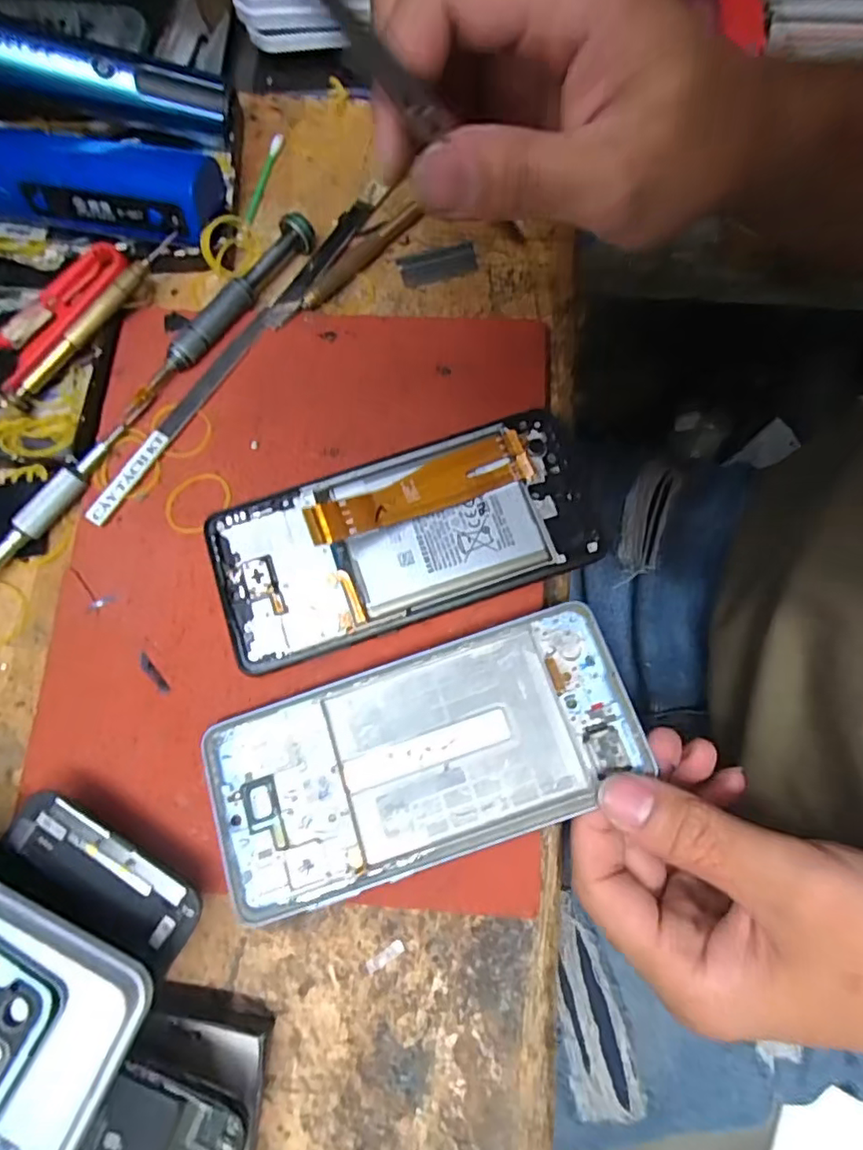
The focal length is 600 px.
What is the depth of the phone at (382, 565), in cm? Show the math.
Edge pixels: (220, 601), (579, 481)
Real size across the view ≈ 15.6 cm
Apparent size = √((579 − 220)² + (601 − 481)²) = 379 px
Distance from the camera = focal length × real size ÷ apparent size = 600 × 15.6 ÷ 379 = 24.7 cm
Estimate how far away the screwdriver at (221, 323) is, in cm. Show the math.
Edge pixels: (313, 228), (125, 416)
Real size across the view ≈ 12.4 cm
Apparent size = √((313 − 125)² + (416 − 228)²) = 266 px
Distance from the camera = focal length × real size ÷ apparent size = 600 × 12.4 ÷ 266 = 28.0 cm
